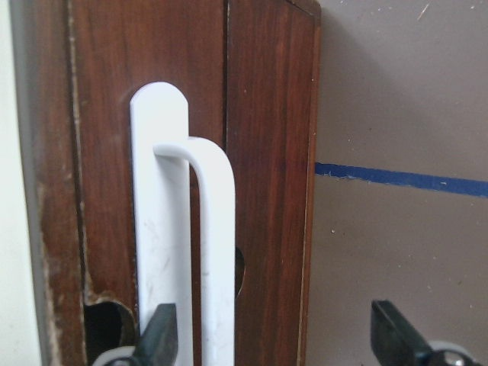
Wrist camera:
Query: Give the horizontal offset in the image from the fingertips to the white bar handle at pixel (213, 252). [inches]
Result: Just about 0.9 inches to the left.
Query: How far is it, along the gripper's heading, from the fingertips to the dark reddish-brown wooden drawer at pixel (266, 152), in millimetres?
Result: Estimated 63 millimetres.
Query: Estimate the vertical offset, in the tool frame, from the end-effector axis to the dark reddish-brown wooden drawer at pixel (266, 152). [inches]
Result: The gripper should go 2.8 inches up.
